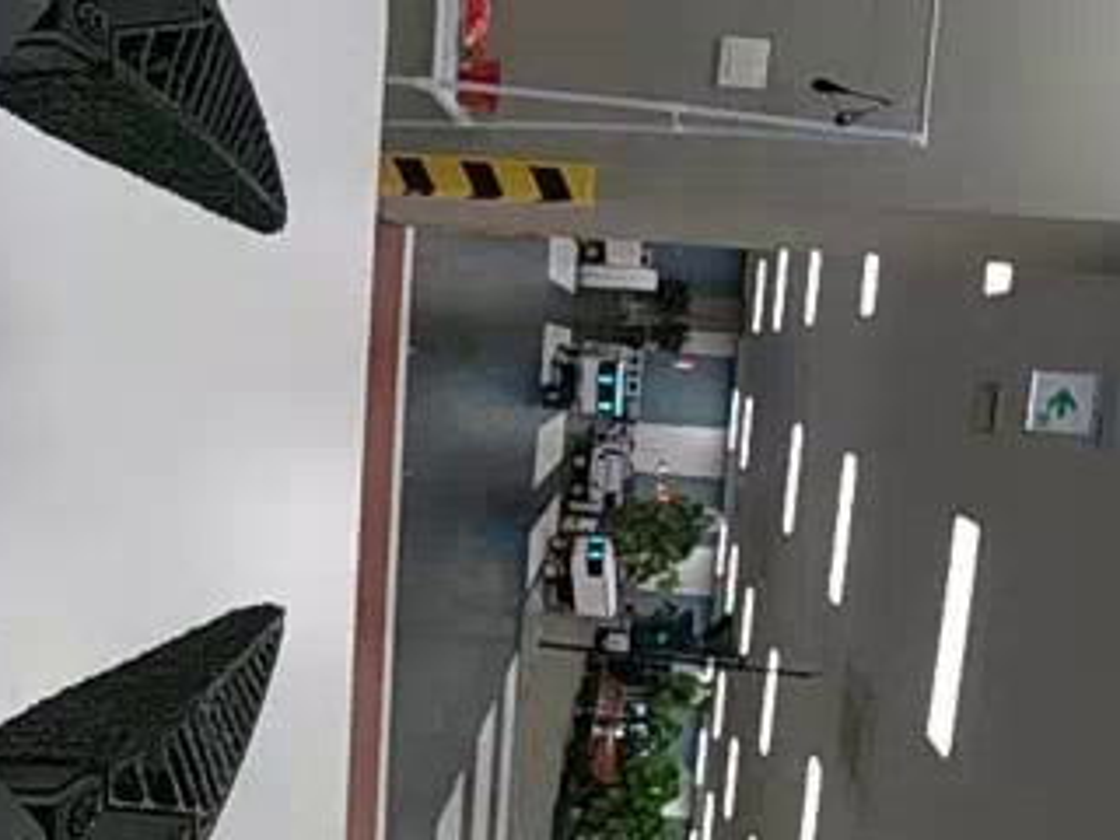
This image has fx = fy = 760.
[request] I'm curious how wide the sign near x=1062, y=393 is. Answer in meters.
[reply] about 0.25 meters
